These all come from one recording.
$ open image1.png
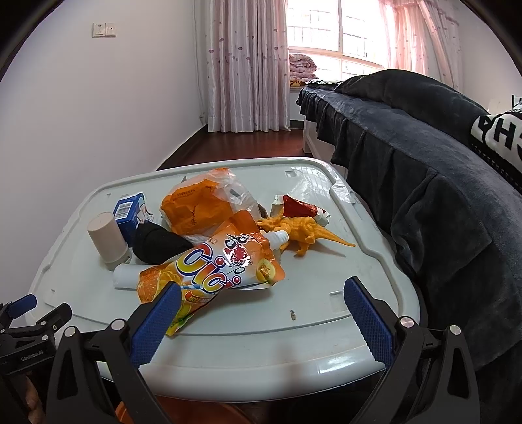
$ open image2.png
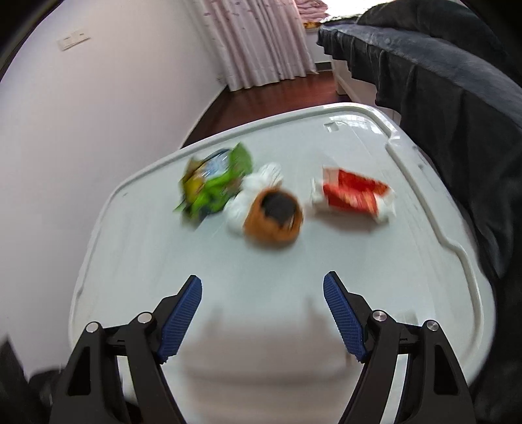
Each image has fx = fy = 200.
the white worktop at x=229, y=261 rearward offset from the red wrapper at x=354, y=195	1.9 inches
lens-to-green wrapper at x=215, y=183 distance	8.8 inches
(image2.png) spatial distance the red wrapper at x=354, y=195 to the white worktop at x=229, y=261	5.4 inches
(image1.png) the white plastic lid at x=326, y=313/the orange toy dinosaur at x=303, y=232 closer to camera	the white plastic lid
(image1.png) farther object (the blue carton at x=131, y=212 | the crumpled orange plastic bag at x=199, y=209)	the blue carton
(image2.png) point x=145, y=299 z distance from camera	8.2 inches
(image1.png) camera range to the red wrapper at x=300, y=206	10.2 inches
